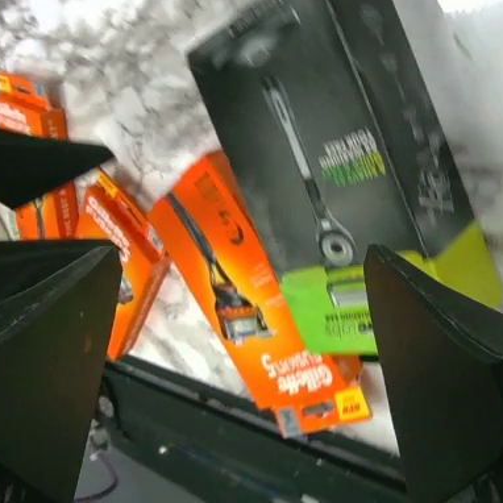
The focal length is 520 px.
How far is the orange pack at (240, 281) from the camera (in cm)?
35.6
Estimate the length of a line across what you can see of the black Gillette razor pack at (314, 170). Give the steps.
Physical size ≈ 10.7 cm
Opposite edges: (246, 197), (438, 121)
Size in the image = √((438 − 246)² + (197 − 121)²) = 206 px
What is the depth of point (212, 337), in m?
0.446
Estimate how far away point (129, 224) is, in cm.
44.5
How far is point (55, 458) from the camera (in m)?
0.102
